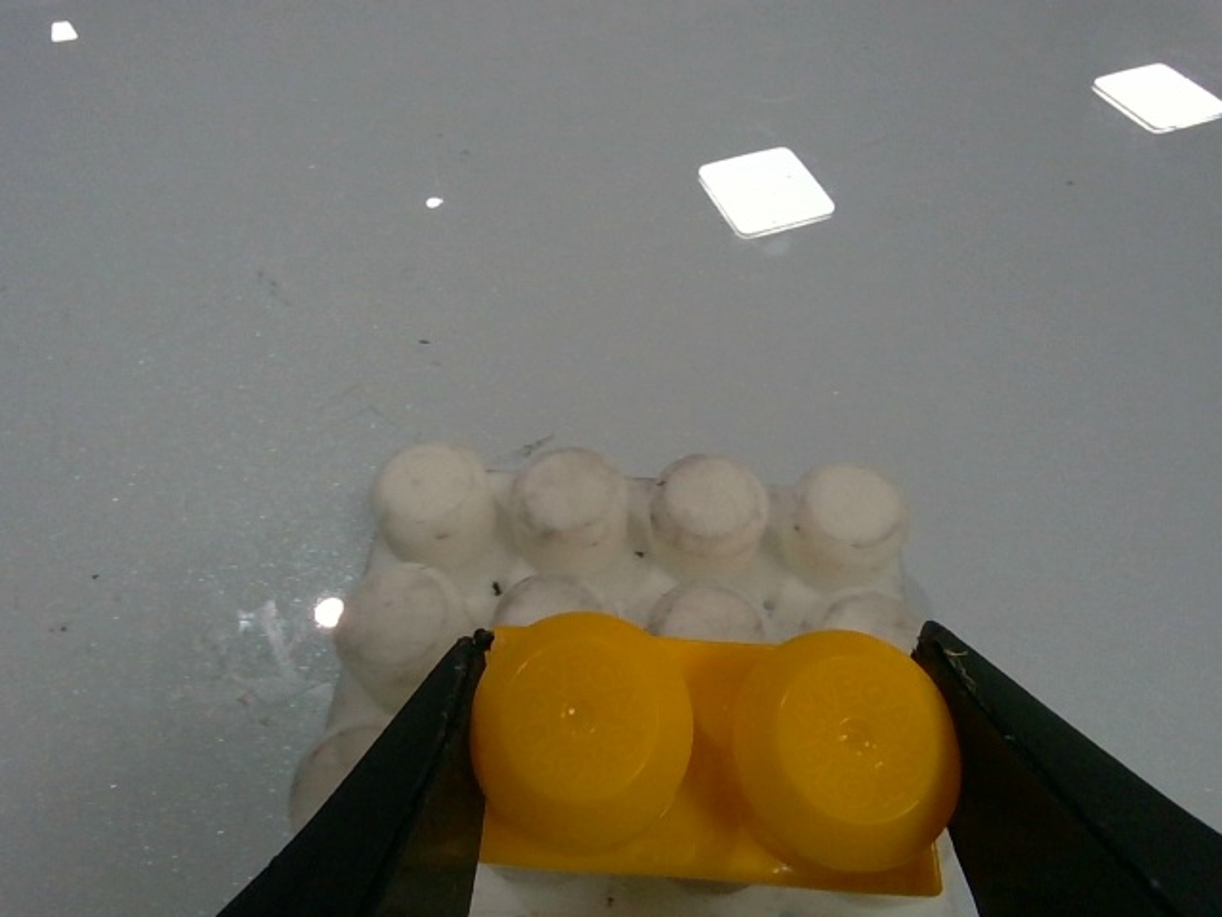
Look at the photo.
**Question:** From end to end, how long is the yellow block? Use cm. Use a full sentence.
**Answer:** In real life, the yellow block is about 5.4 centimeters long.

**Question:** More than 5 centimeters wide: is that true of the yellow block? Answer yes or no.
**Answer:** no

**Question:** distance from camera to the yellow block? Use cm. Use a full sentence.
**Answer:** From the lens, the yellow block is about 8.3 centimeters away.

